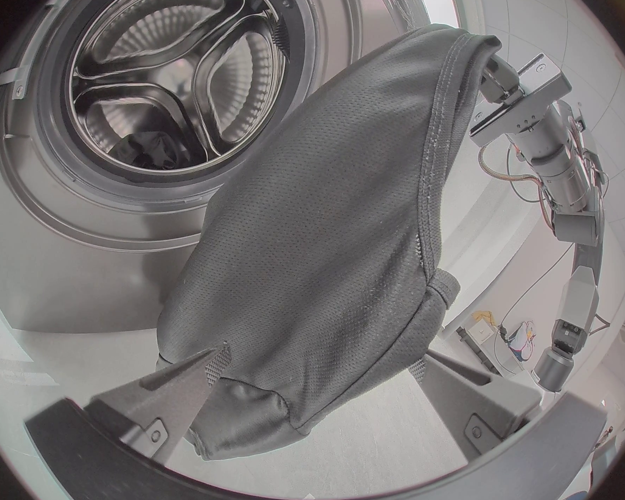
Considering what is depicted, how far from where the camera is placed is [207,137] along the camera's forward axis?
38.5cm

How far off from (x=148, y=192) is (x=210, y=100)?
327 mm

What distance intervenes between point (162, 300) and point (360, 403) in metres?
0.531

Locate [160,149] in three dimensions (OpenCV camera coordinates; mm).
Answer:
(-265, -178, 237)

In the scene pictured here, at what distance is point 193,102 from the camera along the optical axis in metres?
0.297

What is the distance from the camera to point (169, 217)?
20.7 cm

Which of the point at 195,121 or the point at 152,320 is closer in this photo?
the point at 152,320

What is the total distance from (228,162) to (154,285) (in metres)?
0.234

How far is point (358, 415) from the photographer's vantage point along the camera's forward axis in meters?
0.343

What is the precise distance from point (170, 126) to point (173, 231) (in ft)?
0.994

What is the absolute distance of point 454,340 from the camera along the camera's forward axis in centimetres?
141.4

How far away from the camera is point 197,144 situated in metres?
0.380

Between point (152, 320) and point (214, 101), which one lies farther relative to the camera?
point (214, 101)

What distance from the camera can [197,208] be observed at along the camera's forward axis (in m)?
0.226

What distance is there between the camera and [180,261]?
0.819ft

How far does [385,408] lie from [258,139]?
707mm

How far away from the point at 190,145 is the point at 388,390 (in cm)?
91.8

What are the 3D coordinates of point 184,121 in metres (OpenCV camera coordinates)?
(-0.298, -0.302, 0.318)

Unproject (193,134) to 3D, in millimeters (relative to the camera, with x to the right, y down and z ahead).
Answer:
(-293, -287, 354)

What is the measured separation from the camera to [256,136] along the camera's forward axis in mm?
252
